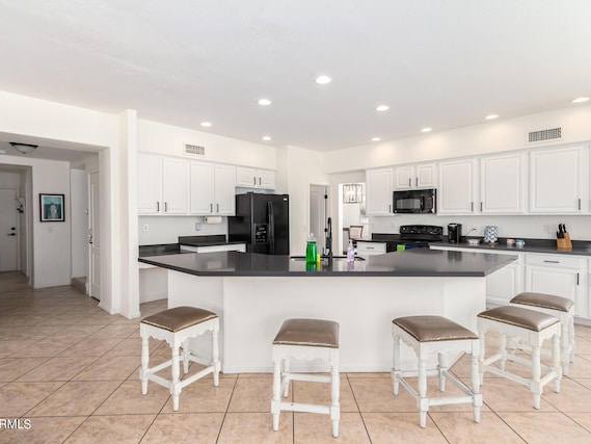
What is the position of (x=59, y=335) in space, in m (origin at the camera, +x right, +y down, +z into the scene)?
(-2.59, 1.24, 3.64)

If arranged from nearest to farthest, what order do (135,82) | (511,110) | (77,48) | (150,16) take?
1. (150,16)
2. (77,48)
3. (135,82)
4. (511,110)

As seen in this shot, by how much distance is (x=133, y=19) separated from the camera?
2.20 meters

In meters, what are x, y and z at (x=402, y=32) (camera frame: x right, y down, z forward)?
(0.76, -1.35, 2.40)

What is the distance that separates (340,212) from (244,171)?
2.24 meters

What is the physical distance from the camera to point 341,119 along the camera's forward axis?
14.7 ft

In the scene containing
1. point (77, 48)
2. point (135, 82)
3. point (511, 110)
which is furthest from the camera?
point (511, 110)

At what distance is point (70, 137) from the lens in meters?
3.90

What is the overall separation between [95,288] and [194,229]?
181 cm

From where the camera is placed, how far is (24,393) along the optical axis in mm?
2418

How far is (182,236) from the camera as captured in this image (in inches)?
212

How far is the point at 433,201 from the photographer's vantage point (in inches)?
207

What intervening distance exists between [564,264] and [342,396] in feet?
10.8

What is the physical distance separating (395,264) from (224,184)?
141 inches

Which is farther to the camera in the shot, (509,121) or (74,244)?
(74,244)

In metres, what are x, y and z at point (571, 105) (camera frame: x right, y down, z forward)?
(3.29, -1.38, 4.03)

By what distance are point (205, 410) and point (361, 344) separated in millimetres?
1286

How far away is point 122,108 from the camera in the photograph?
4.04 meters

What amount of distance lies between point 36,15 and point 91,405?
261 cm

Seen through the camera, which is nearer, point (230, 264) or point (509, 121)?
point (230, 264)

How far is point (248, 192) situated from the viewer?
18.4ft

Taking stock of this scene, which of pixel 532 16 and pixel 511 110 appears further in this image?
pixel 511 110

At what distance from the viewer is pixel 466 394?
2177mm
